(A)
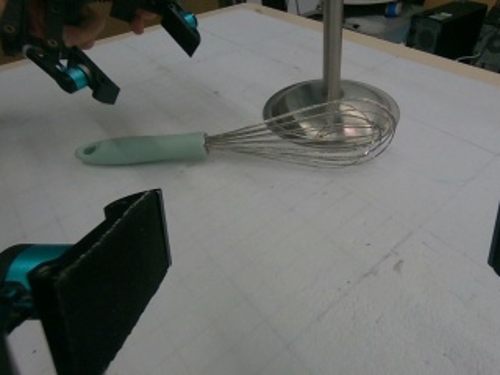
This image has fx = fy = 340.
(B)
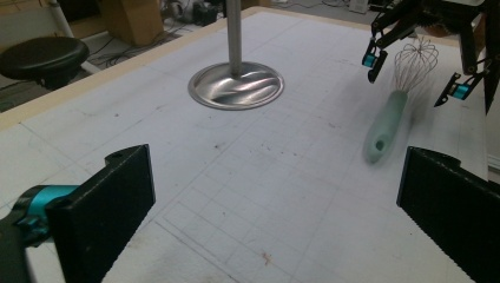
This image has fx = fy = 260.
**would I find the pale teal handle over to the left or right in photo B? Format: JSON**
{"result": "right"}

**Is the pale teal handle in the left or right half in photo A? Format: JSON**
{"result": "left"}

